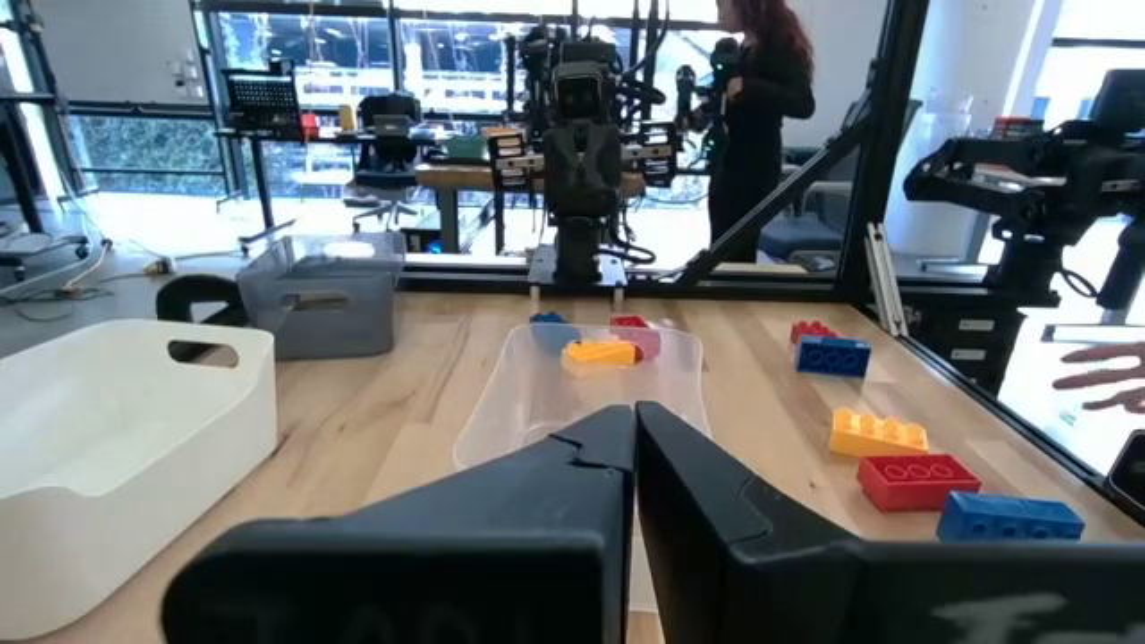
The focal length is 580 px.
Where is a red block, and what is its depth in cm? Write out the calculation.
Location: (907, 483)
Endpoints: (918, 457), (918, 510)
Span in pixels = 510 − 457 = 53 px
True span ≈ 3.6 cm
Distance from the camera = focal length × true span ÷ span in pixels = 580 × 3.6 ÷ 53 = 39.4 cm
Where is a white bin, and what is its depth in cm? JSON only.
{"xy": [136, 430], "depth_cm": 41.5}
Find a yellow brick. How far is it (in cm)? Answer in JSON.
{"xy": [865, 437], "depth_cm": 43.1}
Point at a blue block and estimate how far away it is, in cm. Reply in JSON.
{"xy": [984, 517], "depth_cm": 33.4}
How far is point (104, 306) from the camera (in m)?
2.905
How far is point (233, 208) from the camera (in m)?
4.367
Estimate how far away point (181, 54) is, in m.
4.115
